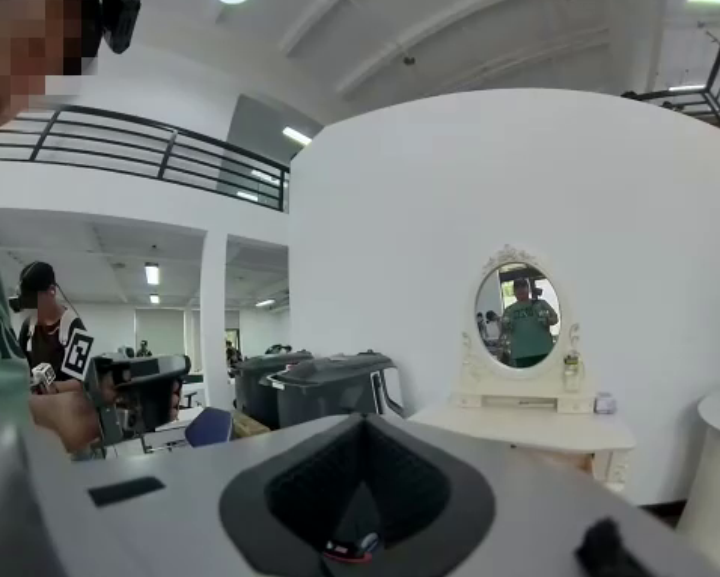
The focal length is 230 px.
[request] How far into the scene is the dressing table seen at (541, 428), counting from the camera? Measure in centimetres. Roughly is fine. Just the number.
[reply] 69
[request] Could you work out the distance between the point at (381, 163) and the dressing table seen at (541, 428)? Measure in centimetres. Roughly is fine. Just the number.
[reply] 208
[request] I'd like the distance from the camera to the point at (384, 166). Measure in centimetres. Roughly is fine. Just the number.
[reply] 179
[request] What is the direct line distance between the point at (550, 223) and the point at (384, 166)? Measure in centimetres. Roughly is fine. Just the number.
[reply] 133
[request] What is the depth value of the point at (550, 223)? Measure in centimetres. Roughly is fine. Just the number.
[reply] 97
